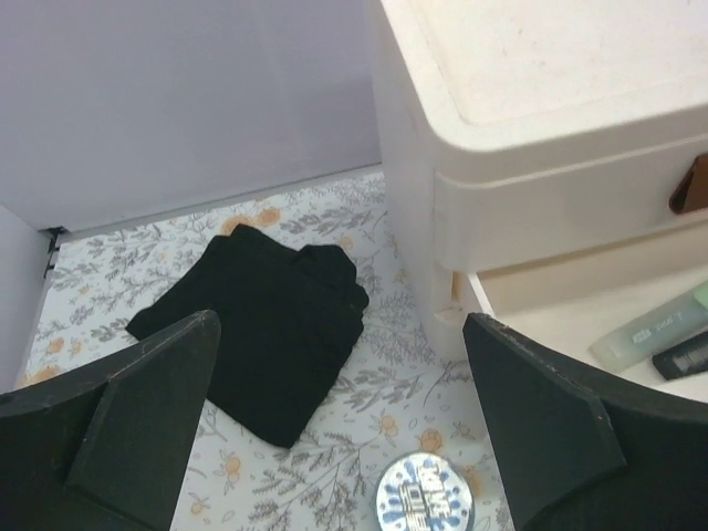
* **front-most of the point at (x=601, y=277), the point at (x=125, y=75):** the point at (x=601, y=277)
